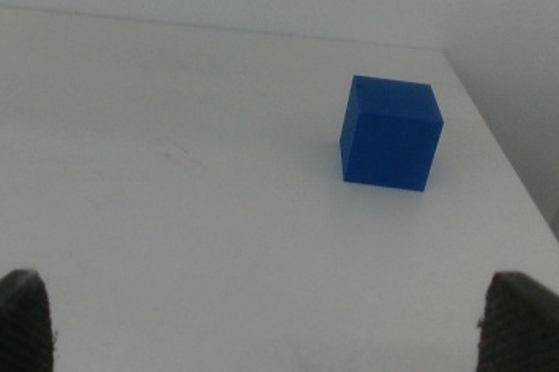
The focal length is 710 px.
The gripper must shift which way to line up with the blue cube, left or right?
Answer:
right
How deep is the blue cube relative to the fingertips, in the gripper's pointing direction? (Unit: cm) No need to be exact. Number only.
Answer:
30
